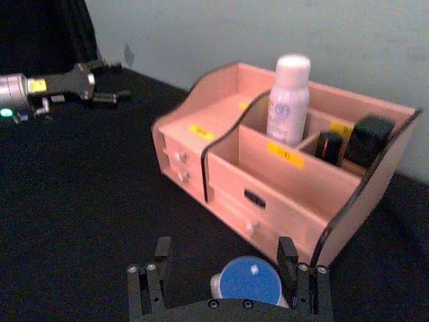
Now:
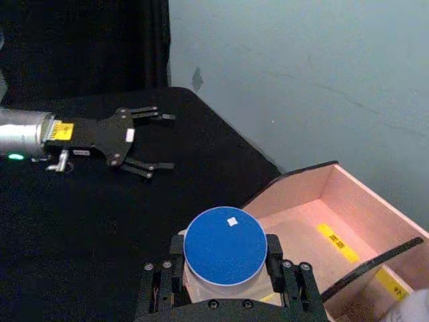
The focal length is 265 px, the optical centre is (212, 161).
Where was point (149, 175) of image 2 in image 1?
[114, 101]
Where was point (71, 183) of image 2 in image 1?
[49, 146]
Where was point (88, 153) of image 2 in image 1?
[62, 98]
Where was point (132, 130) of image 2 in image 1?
[92, 75]
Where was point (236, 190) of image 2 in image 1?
hidden
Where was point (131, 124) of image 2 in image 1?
[90, 72]
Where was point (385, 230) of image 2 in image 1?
hidden
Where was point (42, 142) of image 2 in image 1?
[25, 95]
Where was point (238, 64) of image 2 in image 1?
[159, 27]
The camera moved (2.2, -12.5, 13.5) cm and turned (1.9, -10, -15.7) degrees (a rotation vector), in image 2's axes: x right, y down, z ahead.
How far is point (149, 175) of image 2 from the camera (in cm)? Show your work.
Match in image 1: (114, 101)
Lens distortion: small
With the camera's turn undone = (114, 101) rotated by (-1.9, 10, 15.7) degrees = (181, 95)
Shift in y = 95 - 175 = -80 px
Pixels from centre = 95 - 161 = -66 px
Depth = (focal length * move down - pixels from centre * move ahead) / shift = (265 * (-12.5) - (-66) * 13.5) / (-80) = (-3312.5 - (-891)) / (-80) = -2421.5 / (-80) = 30.3 cm
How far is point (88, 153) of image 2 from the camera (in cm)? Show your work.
Match in image 1: (62, 98)
Lens distortion: small
With the camera's turn undone = (62, 98) rotated by (-1.9, 10, 15.7) degrees = (138, 82)
Shift in y = 82 - 153 = -71 px
Pixels from centre = 82 - 161 = -79 px
Depth = (focal length * move down - pixels from centre * move ahead) / shift = (265 * (-12.5) - (-79) * 13.5) / (-71) = (-3312.5 - (-1066.5)) / (-71) = -2246 / (-71) = 31.6 cm
